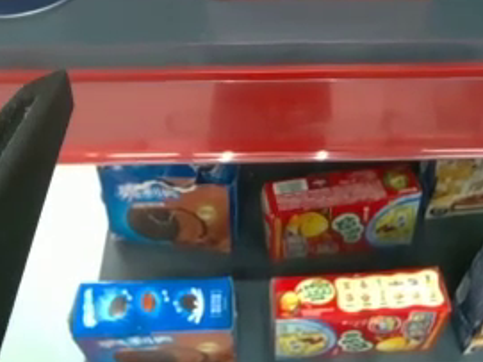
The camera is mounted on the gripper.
Prompt: What's the end-to-end length of the red box seen at (368,311)? [cm] No need to be exact. Answer in a sentence.
Response: Measured end to end, the red box seen at (368,311) is approximately 15 cm.

Prompt: In this picture, how far from the camera is the red box seen at (368,311)? [cm] No need to be exact. Answer in a sentence.
Response: The red box seen at (368,311) is at a depth of 50 cm.

